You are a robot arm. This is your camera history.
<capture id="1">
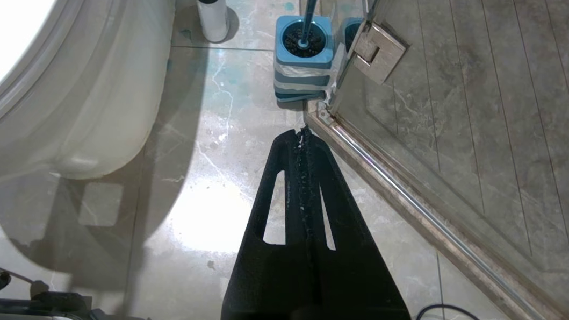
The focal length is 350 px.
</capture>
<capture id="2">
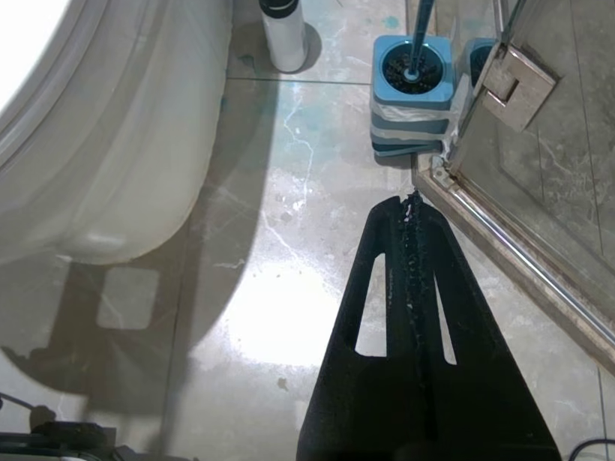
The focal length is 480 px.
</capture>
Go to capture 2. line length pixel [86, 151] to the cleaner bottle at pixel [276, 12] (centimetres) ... 43.8
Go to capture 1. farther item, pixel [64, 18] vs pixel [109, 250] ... pixel [109, 250]
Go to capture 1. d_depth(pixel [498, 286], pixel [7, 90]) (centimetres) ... 37.6
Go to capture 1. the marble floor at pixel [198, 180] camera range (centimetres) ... 67.7
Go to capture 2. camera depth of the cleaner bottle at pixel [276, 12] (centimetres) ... 66.9
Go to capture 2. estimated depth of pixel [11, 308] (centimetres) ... 71.5
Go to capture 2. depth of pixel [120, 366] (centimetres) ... 67.2
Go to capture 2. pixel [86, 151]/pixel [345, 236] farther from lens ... pixel [345, 236]
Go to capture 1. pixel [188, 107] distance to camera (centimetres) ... 72.4
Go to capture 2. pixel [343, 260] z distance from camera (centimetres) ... 67.2
